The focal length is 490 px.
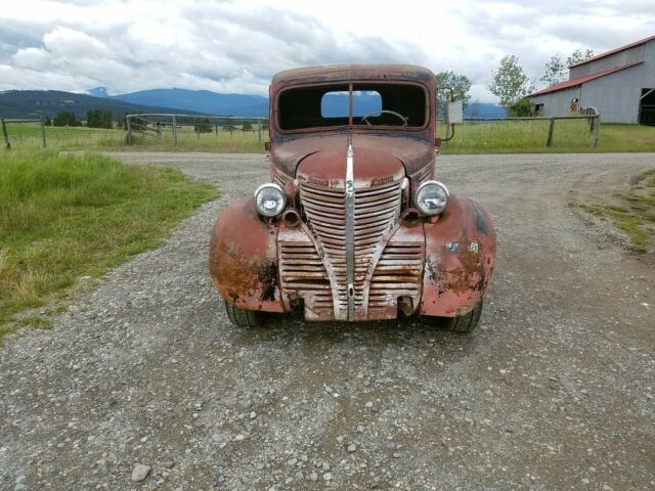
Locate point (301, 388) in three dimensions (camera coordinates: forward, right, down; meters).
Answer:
(3.14, -0.17, 0.92)

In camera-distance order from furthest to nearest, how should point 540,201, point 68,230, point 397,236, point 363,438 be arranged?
point 540,201 > point 68,230 > point 397,236 > point 363,438

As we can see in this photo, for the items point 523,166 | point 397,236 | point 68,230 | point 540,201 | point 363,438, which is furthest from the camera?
point 523,166

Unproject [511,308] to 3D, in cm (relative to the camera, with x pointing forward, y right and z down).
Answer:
(432, 162, 56)

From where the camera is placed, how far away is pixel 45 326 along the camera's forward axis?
161 inches

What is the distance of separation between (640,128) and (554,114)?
13.2m

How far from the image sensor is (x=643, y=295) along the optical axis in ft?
15.1

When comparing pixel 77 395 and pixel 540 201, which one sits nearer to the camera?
pixel 77 395

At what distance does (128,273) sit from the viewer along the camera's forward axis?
17.6ft

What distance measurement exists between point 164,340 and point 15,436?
4.05ft

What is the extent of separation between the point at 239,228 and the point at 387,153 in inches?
48.1

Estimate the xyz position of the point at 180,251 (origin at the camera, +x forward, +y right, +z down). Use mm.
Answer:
(6121, -1840, 71)

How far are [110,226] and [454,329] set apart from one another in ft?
17.6

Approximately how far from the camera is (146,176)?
1073 centimetres

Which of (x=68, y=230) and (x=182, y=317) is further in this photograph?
(x=68, y=230)

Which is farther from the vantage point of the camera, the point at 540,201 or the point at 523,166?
the point at 523,166

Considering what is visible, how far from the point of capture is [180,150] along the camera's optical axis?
19.0 metres

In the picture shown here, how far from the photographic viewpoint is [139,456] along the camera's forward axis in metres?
2.56

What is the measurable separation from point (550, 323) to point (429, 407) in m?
1.68

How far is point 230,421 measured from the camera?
2.83m

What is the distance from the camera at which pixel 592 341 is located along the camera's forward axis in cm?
372

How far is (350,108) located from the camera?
4465 millimetres

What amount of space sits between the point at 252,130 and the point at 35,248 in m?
16.3
